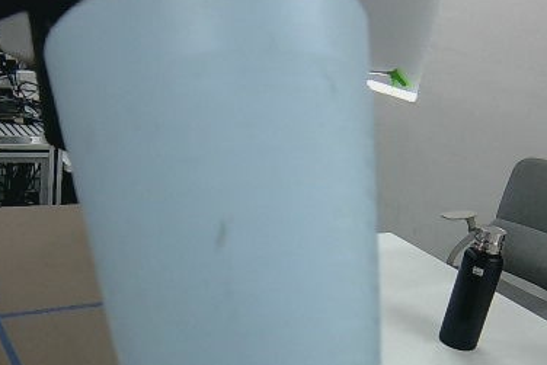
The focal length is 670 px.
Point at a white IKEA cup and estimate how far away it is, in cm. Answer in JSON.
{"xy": [214, 99], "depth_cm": 14.4}
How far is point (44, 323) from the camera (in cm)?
88.5
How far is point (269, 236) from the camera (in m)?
0.150
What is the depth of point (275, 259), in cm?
15.1
